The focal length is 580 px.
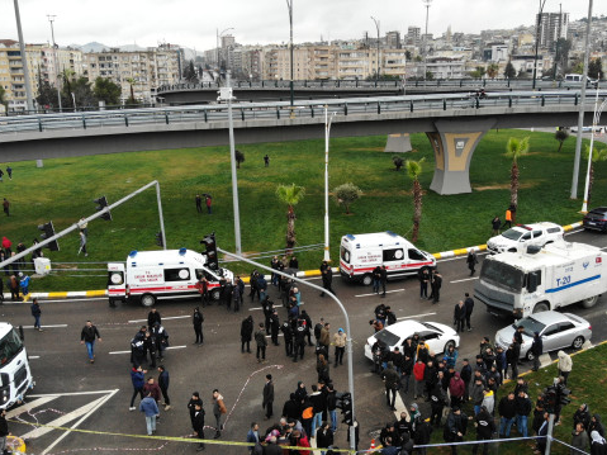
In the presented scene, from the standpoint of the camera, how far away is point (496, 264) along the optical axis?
71.8ft

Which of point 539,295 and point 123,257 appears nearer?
point 539,295

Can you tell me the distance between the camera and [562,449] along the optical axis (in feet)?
47.3

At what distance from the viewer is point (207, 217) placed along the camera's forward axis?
3598 centimetres

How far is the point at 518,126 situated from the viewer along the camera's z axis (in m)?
41.9

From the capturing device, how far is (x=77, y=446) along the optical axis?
15438mm

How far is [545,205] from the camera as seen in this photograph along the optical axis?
126ft

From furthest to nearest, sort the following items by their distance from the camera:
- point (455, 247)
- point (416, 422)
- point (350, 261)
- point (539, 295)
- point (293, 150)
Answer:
point (293, 150) → point (455, 247) → point (350, 261) → point (539, 295) → point (416, 422)

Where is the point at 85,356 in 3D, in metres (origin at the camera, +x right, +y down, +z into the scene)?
(-7.66, 4.55, 20.47)

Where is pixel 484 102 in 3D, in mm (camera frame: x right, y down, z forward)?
(12449, -8617, 39748)

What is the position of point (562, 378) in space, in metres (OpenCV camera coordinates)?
(7.11, 4.15, 15.91)

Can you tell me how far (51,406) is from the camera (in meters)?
17.4

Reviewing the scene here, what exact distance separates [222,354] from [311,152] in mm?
40341

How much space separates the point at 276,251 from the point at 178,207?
1079cm

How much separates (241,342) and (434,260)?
34.2 ft

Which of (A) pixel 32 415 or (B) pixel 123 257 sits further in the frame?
(B) pixel 123 257

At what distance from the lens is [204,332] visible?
2214cm

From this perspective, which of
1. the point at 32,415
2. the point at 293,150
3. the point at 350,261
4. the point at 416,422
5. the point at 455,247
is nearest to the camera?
the point at 416,422

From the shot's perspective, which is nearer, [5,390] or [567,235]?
[5,390]

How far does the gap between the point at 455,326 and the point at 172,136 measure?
20.5 metres

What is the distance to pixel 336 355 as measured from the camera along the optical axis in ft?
63.1

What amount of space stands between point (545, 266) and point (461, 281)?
5.77m

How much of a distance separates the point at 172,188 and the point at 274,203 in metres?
9.53
